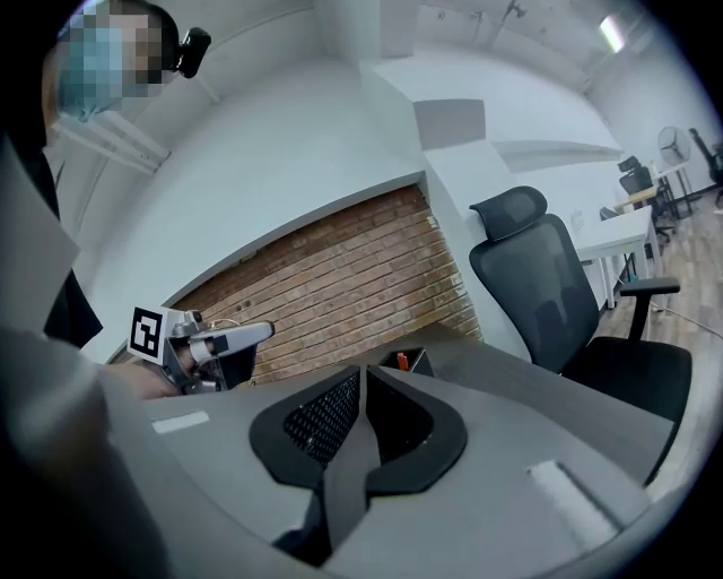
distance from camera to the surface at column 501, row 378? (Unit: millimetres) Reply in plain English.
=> The camera is separated from the surface at column 501, row 378 by 259 millimetres.
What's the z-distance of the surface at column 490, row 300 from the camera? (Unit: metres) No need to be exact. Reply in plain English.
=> Looking through the camera, the surface at column 490, row 300 is about 0.59 metres away.
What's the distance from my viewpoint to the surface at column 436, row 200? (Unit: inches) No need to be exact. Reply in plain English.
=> The range from the camera to the surface at column 436, row 200 is 28 inches.
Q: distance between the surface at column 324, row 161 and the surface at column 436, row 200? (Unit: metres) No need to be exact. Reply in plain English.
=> The 3D distance between the surface at column 324, row 161 and the surface at column 436, row 200 comes to 0.55 metres.
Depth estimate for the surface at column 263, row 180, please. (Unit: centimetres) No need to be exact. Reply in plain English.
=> Along the camera's viewing axis, the surface at column 263, row 180 is 69 centimetres out.
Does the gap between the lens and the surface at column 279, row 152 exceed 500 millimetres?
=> Yes.
